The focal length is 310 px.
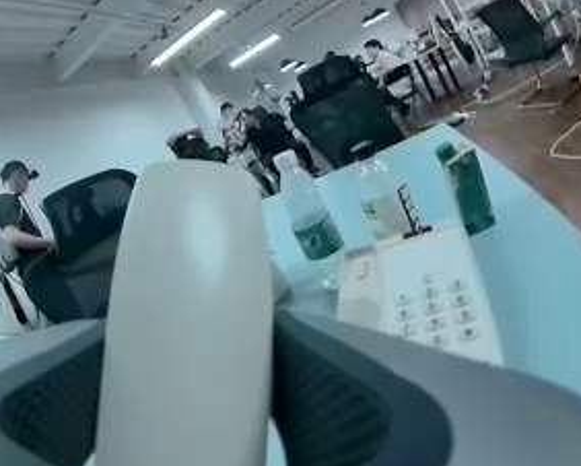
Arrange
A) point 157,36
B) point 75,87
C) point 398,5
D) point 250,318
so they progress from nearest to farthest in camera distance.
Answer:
point 250,318 → point 75,87 → point 157,36 → point 398,5

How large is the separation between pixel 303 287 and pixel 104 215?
0.53 meters

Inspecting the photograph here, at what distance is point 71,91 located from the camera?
2745 mm

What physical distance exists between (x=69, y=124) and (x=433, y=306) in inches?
143.90

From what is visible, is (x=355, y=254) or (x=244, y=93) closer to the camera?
(x=355, y=254)

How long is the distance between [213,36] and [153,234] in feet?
16.45

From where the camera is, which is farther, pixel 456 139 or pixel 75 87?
pixel 75 87

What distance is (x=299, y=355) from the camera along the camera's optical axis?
95 millimetres

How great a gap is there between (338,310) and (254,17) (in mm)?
4982

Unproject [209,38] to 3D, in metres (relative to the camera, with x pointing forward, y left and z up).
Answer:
(4.008, 1.120, 2.947)

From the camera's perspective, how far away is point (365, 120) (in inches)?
58.53

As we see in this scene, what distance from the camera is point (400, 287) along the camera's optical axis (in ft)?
1.21

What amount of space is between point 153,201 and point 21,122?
3483 mm

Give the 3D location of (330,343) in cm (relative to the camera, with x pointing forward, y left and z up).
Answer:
(8.8, -1.1, -3.0)

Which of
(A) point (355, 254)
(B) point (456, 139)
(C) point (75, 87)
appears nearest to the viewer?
(A) point (355, 254)

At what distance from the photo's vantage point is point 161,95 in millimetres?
4034

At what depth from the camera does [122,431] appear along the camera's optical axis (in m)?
0.08

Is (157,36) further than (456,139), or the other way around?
(157,36)

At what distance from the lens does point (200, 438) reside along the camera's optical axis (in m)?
0.08

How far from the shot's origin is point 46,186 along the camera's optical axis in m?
2.37

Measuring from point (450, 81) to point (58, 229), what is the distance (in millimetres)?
5029

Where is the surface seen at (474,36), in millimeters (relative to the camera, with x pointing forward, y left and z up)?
(3716, -2739, 2491)

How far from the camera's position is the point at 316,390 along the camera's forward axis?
3.51 inches
